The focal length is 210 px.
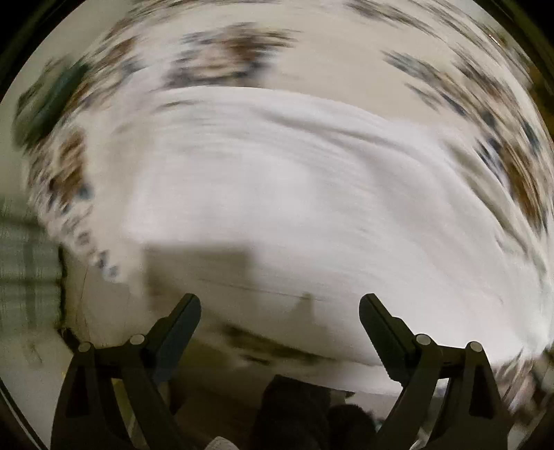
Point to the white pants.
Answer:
[294, 208]

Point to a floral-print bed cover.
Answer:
(225, 59)

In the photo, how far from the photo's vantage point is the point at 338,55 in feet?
0.869
